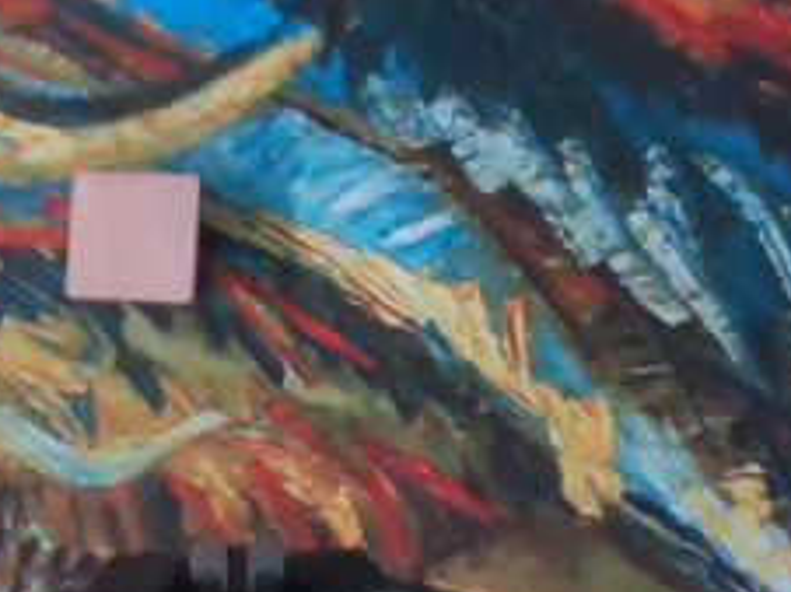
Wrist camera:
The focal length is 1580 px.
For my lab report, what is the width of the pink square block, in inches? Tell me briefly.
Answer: Maybe 1.1 inches.
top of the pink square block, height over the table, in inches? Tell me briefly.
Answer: It reaches 1.1 inches.
